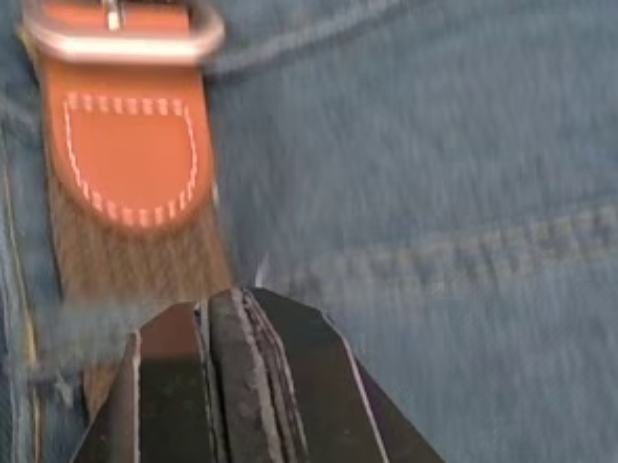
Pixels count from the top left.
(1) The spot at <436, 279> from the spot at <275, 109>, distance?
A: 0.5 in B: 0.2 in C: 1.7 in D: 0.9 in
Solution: C
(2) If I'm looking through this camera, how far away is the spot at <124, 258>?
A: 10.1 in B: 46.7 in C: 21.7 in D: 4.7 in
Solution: D
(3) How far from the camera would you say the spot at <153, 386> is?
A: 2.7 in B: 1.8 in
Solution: A
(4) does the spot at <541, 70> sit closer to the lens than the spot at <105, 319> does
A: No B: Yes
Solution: A
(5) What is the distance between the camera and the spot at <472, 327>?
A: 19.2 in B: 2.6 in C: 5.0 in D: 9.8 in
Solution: C
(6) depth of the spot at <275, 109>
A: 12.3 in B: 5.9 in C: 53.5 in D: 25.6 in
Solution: B
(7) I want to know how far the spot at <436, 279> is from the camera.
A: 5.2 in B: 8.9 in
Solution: A
